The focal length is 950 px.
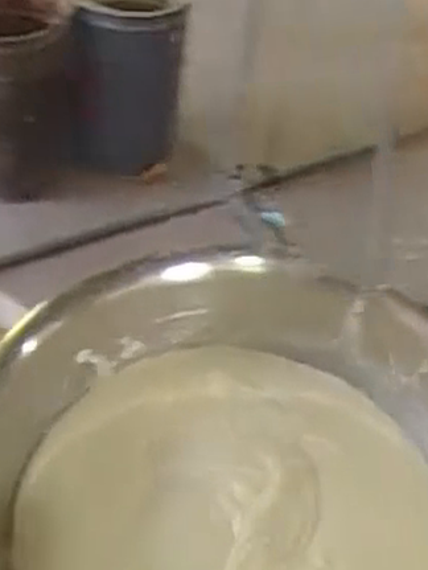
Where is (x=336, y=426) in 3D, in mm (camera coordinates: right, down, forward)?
(135, 157, 1053)

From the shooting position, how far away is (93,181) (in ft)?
7.411

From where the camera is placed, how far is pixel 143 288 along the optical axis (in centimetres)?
103.7

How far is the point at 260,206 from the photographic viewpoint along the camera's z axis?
7.441ft

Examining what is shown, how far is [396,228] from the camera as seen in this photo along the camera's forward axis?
2.233m

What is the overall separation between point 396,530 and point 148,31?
4.567ft

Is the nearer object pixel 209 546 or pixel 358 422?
pixel 209 546

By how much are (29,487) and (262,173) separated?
1.523m

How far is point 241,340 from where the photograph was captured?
1.100 m

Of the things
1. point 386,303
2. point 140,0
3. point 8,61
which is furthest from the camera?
point 140,0

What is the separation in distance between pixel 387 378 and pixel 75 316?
354 millimetres

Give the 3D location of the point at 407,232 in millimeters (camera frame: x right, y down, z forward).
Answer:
(451, -123, 2226)

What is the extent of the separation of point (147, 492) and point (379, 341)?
305 mm

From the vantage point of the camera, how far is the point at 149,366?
3.475 ft

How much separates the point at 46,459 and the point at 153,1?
5.188 ft

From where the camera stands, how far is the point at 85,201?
225.6cm

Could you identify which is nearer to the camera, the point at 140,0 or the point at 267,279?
the point at 267,279

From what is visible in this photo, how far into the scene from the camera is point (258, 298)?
1.066m

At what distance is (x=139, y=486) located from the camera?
0.980 metres

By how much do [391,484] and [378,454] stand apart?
39 mm

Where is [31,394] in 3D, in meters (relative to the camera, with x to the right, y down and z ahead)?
(-0.193, 0.115, 0.992)

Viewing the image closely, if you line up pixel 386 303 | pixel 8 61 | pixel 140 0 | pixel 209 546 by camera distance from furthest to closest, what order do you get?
pixel 140 0 > pixel 8 61 > pixel 386 303 > pixel 209 546
